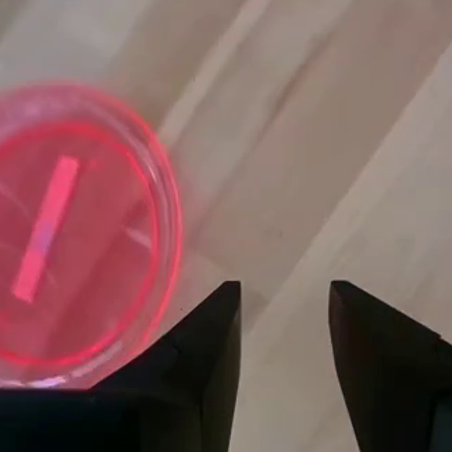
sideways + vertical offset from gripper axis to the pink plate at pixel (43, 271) left 4.3 in, down 1.8 in
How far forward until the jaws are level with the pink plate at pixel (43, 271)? 4.2 in
